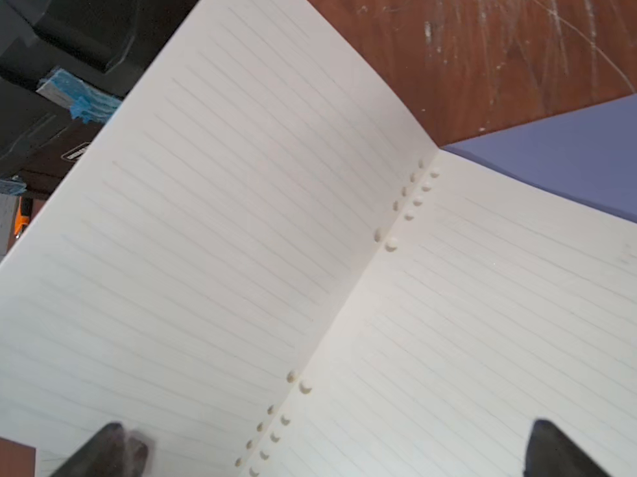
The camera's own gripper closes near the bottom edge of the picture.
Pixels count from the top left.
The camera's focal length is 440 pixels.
### Would a 32 centimetres advance of the TCP along its approach vector fall short of the purple notebook seen at 586,154? (Y/N)
N

### Across and up/down, how far is the purple notebook seen at 586,154 from where the TCP is pointing?
right by 12.8 centimetres, then up by 0.9 centimetres

